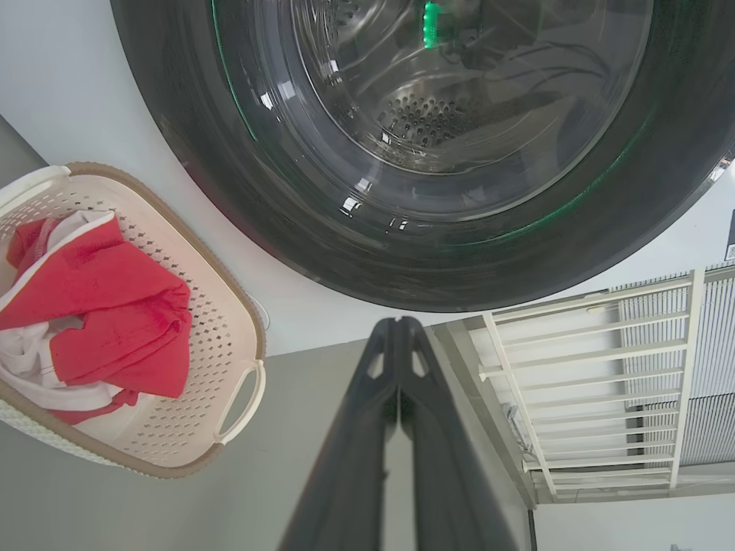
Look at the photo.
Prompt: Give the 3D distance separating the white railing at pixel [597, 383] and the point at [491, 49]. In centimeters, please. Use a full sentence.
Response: The vector from the white railing at pixel [597, 383] to the point at [491, 49] has a length of 206 centimeters.

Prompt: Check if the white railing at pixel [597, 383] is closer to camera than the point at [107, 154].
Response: no

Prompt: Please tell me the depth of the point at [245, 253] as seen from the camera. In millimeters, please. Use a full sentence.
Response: Looking through the camera, the point at [245, 253] is about 493 millimeters away.

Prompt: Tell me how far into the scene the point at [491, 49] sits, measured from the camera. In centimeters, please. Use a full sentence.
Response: The camera is separated from the point at [491, 49] by 33 centimeters.

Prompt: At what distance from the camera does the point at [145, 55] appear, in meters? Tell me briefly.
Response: The depth of the point at [145, 55] is 0.32 meters.

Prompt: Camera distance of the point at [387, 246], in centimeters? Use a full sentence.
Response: Along the camera's viewing axis, the point at [387, 246] is 40 centimeters out.

